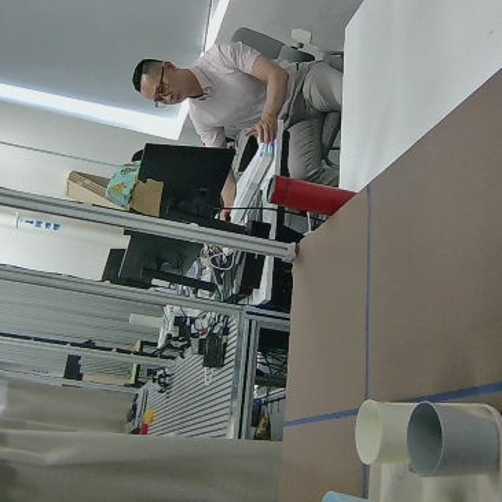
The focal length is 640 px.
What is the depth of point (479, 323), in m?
0.777
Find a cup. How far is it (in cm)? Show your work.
Position in the image: (451, 442)
Endpoints: (407, 438), (498, 438)
Size in the image = 498 - 407 = 91 px
Physical size ≈ 9.7 cm
Depth = focal length × physical size / size in the image = 640 × 9.7 / 91 = 68.2 cm
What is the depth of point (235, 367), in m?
1.917
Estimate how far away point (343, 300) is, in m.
1.192
